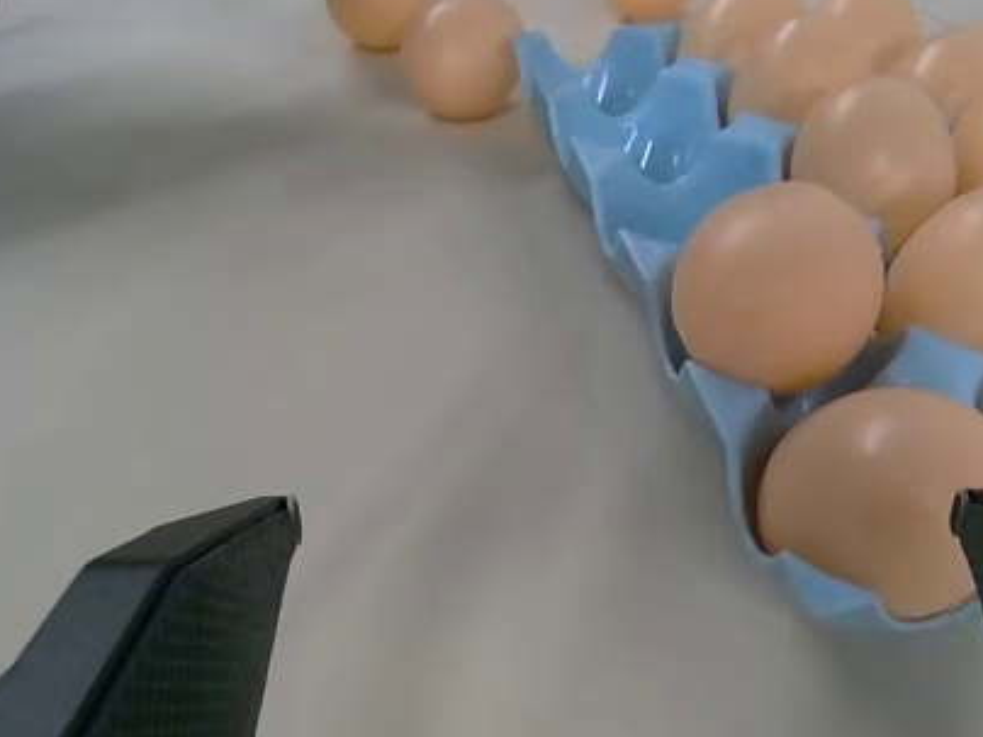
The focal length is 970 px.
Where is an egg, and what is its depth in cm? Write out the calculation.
Location: (779, 276)
Opposite edges: (688, 239), (871, 330)
Apparent span = √((871 - 688)² + (330 - 239)²) = 204 px
Real span ≈ 4.1 cm
Distance from the camera = focal length × real span / apparent span = 970 × 4.1 / 204 = 19.5 cm
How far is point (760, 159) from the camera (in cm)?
25.1
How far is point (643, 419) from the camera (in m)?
0.225
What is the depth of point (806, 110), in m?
0.263
